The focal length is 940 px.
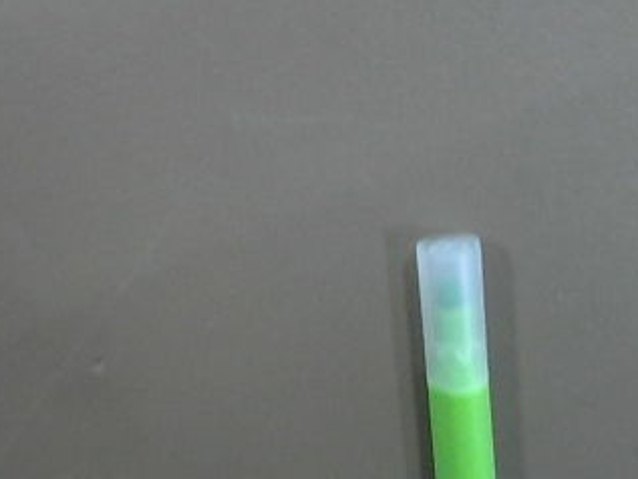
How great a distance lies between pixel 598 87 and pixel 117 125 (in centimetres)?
11.5

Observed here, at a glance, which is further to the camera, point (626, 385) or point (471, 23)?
point (626, 385)

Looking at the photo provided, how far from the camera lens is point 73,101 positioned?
21.0 cm

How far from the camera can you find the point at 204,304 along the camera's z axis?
0.23 metres

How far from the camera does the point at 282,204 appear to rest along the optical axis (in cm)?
22.3

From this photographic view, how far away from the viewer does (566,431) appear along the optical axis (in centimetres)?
24.8

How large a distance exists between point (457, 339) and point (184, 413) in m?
0.07

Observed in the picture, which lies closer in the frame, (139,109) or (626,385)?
(139,109)

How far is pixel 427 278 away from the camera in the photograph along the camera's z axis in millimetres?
227

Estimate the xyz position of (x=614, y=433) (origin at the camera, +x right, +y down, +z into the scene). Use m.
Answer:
(0.079, 0.052, 0.250)

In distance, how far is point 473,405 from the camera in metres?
0.23

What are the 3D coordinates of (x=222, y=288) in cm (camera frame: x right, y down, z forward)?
(-2.3, 1.2, 22.6)

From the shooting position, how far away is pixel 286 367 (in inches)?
9.19

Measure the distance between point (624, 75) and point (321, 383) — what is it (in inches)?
4.18

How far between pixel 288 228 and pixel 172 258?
2.9 centimetres

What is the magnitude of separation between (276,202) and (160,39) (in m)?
0.05

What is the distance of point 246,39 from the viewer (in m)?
0.21

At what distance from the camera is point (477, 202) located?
9.02 inches

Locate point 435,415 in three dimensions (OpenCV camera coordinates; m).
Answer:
(0.029, 0.044, 0.235)

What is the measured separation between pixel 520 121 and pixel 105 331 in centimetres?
11.2
